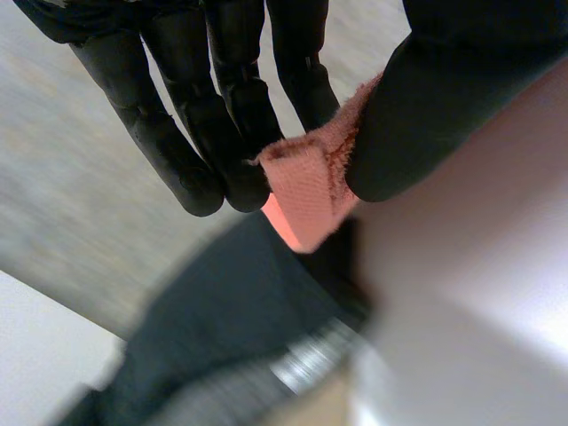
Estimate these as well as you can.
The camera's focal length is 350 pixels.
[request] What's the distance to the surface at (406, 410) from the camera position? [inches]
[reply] ~8.6 inches.
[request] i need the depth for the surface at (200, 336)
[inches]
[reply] ~10.6 inches.
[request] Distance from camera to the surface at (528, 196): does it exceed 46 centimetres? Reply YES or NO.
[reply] NO.
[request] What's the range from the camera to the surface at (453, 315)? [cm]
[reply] ~24.1 centimetres.
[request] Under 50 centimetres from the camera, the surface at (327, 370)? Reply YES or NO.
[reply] YES.
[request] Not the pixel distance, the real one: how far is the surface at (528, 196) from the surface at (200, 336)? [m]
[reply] ~0.274 metres.
